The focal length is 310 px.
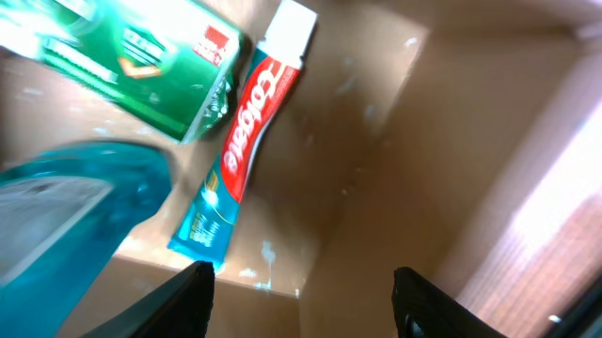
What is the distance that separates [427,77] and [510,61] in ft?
0.148

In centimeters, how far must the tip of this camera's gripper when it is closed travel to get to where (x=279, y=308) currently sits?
11.7

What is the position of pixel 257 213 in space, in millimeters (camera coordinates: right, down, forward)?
(-27, 26, 181)

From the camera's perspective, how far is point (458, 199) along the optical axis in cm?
9.7

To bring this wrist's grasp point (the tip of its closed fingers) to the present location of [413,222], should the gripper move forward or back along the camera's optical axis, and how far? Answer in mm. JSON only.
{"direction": "forward", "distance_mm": 21}

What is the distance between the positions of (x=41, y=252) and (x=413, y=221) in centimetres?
12.0

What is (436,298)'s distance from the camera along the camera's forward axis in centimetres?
7.0

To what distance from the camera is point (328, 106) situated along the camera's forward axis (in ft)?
0.513

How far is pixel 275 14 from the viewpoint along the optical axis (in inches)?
5.44

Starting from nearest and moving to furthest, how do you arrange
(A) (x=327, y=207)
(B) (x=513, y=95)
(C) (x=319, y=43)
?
(B) (x=513, y=95) → (C) (x=319, y=43) → (A) (x=327, y=207)

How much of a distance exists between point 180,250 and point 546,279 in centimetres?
25.1

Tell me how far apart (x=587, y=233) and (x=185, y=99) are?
10.23 inches

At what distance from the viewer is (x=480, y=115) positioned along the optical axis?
0.099m

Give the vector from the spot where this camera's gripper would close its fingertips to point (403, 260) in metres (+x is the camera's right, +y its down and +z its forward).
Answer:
(0.039, 0.001, 0.020)

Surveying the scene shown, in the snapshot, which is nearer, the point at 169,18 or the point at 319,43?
the point at 169,18

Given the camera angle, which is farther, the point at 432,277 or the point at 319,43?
the point at 319,43

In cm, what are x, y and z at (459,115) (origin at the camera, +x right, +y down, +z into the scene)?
(5.6, -2.0, 10.9)

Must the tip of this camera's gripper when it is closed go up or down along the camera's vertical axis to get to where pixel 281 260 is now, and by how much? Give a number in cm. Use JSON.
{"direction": "down", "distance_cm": 2.5}

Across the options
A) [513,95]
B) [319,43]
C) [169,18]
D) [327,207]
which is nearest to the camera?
[513,95]

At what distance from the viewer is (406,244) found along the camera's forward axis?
11.6 centimetres

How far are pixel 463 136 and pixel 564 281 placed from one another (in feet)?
0.654

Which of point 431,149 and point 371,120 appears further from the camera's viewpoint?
point 371,120

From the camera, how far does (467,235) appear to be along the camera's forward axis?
3.53 inches

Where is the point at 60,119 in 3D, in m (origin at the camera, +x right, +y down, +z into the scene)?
(-0.122, -0.025, 0.152)

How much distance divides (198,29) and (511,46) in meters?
0.107

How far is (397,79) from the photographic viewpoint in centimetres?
15.3

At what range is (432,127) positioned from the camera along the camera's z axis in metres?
0.123
